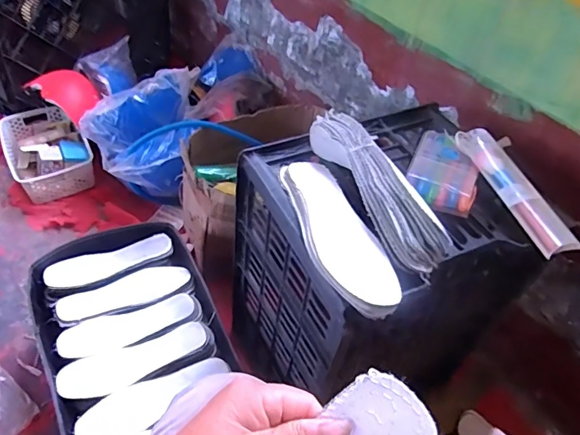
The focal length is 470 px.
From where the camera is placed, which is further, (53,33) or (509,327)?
(53,33)

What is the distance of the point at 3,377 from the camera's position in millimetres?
816

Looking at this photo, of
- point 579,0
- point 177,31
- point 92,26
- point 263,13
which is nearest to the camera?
point 579,0

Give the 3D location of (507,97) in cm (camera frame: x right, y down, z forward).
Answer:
(33.4, -18.5, 75.4)

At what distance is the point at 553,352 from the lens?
86.2 cm

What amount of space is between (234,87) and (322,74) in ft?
0.857

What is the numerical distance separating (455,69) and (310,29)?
0.399m

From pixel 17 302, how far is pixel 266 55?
33.96 inches

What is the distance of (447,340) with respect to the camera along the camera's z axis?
77.5cm

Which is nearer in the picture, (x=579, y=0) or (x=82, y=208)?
(x=579, y=0)

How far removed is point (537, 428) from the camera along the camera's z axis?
89.9 cm

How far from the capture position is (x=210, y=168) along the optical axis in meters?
1.005

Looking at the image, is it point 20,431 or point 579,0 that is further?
point 20,431

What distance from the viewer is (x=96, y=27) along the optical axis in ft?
4.613

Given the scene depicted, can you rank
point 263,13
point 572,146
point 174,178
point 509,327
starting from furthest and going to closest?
1. point 263,13
2. point 174,178
3. point 509,327
4. point 572,146

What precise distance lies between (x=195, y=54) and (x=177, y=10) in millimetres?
155

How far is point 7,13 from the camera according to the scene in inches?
44.46

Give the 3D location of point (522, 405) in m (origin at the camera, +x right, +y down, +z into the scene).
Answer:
(0.433, 0.353, 0.919)

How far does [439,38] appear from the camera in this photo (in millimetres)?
808

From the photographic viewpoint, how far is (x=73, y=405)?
671 mm

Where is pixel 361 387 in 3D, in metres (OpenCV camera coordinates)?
(0.041, 0.099, 0.277)

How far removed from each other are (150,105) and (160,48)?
70.0 centimetres

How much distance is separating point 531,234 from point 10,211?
111.9cm
